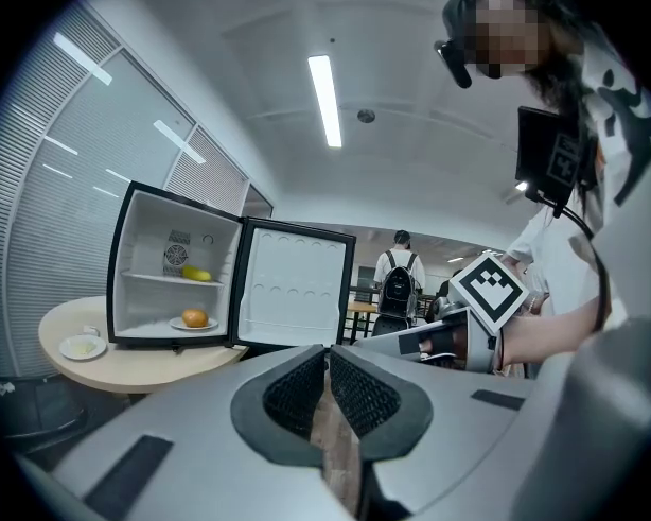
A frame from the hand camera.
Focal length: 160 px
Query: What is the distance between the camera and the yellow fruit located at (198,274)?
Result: around 19.9 in
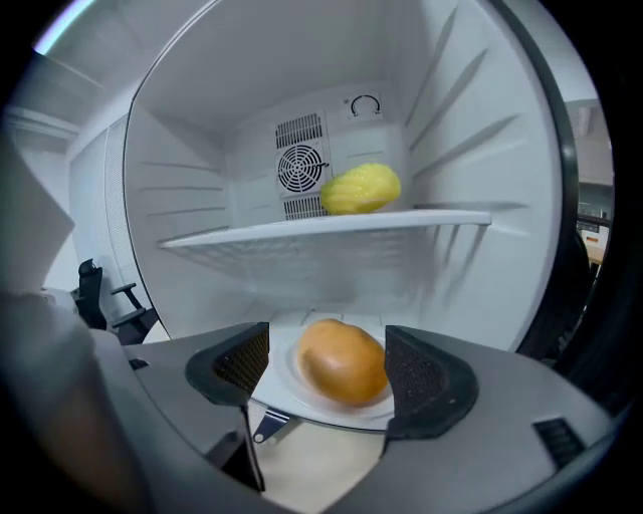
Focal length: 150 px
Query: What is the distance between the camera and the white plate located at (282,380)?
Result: around 5.6 in
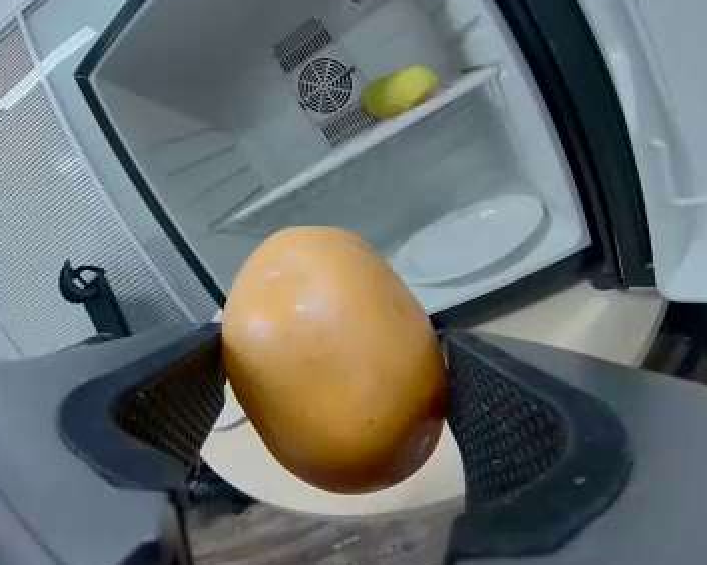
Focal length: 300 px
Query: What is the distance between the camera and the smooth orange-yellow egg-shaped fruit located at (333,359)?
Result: around 3.1 in
